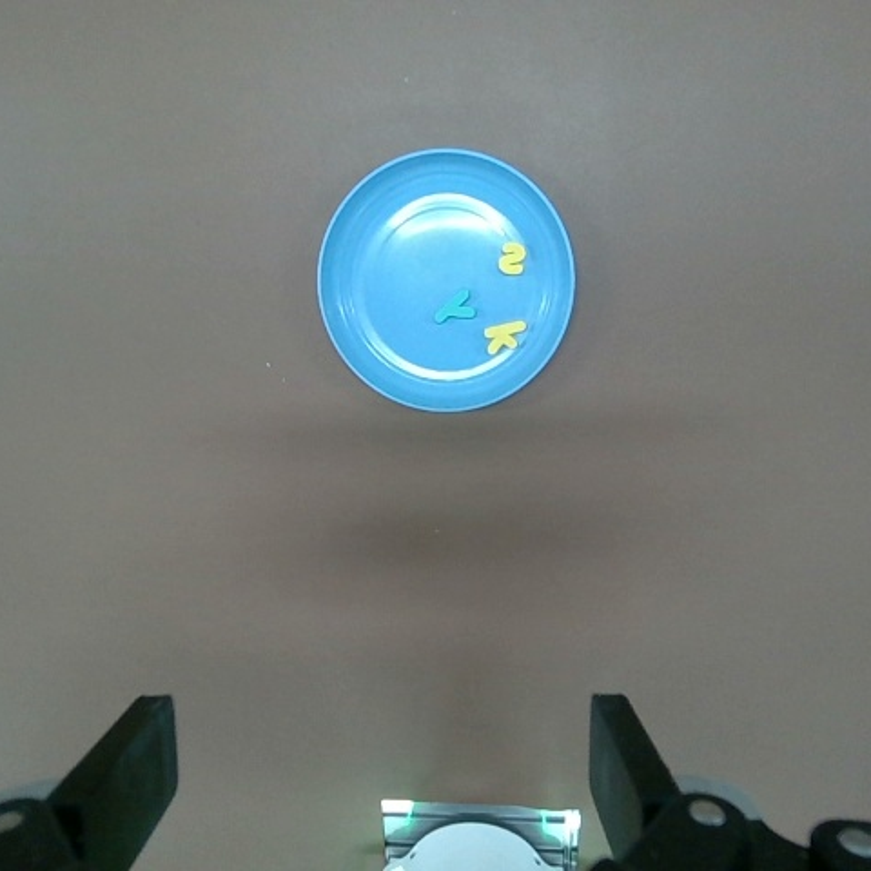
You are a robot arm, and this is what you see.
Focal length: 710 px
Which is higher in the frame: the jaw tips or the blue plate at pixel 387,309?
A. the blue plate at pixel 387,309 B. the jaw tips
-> A
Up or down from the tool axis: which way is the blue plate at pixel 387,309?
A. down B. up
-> B
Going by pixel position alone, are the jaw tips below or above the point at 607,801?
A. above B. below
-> A
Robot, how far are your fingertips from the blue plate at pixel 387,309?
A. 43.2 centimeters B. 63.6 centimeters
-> A
